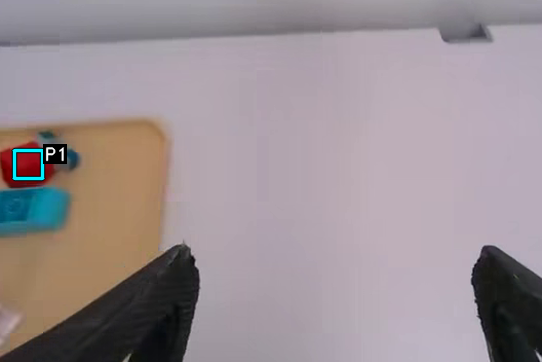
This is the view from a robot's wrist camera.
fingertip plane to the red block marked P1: 0.224 meters.
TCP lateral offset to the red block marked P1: 0.264 meters to the left.
